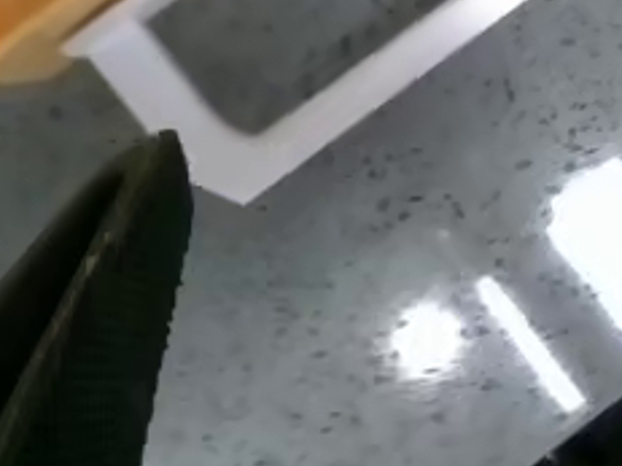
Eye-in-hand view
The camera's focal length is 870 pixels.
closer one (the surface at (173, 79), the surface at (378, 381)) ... the surface at (173, 79)
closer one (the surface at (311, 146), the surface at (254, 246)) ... the surface at (311, 146)
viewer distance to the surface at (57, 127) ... 10 inches
